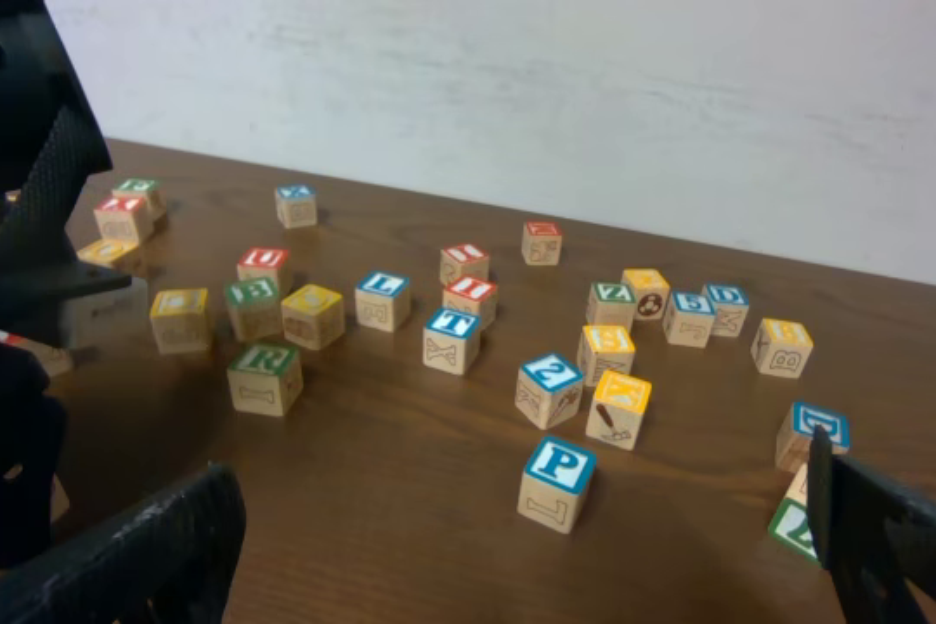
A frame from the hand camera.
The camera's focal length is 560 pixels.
To grasp the cube @ (559, 468), what opening width is needed?
a: 2.2 inches b: 1.2 inches
b
Depth reading at the cube @ (559, 468)?
a: 19.9 inches b: 10.8 inches
b
